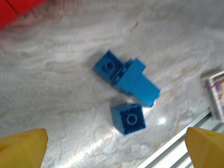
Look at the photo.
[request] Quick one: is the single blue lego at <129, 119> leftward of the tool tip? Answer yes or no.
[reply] No
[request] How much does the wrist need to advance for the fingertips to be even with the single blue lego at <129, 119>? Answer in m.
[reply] Approximately 0.072m
